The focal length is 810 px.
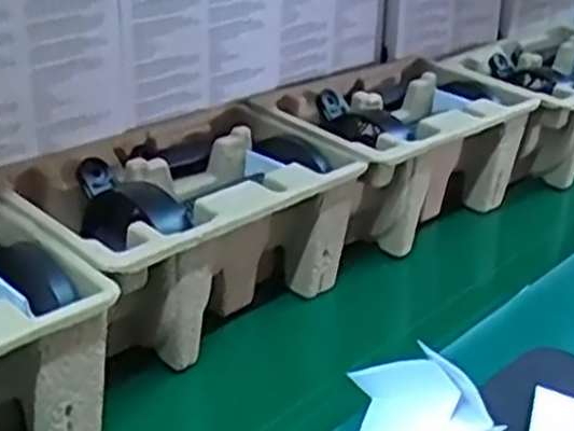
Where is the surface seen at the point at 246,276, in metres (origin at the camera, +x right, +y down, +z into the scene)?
(-0.029, 0.043, 0.578)

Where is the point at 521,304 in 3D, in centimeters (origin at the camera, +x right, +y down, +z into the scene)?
(17.4, 6.6, 59.4)

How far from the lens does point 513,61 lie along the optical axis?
32.15 inches

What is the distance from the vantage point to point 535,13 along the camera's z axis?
33.12 inches

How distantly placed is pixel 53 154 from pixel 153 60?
10.8cm

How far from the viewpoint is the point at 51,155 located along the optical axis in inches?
21.04

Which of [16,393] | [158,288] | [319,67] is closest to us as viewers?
[16,393]

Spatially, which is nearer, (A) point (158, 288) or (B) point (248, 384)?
(A) point (158, 288)

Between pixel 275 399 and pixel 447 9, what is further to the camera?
pixel 447 9

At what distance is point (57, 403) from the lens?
0.43 meters

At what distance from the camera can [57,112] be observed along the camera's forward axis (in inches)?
21.57

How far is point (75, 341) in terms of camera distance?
41.8 centimetres

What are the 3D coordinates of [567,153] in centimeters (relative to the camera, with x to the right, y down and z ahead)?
(26.7, -5.9, 76.1)

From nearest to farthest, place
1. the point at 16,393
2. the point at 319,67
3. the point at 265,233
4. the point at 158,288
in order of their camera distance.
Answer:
the point at 16,393 < the point at 158,288 < the point at 265,233 < the point at 319,67

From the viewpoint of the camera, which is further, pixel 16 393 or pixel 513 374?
pixel 513 374

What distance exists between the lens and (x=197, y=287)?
1.636ft

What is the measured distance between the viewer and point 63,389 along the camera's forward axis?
0.43m

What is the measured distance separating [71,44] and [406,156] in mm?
245

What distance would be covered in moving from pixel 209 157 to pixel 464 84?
274mm

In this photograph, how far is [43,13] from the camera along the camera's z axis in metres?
0.51

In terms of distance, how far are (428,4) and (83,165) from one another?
0.41 m

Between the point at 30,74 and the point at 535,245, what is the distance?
0.47 metres

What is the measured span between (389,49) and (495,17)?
13.5cm
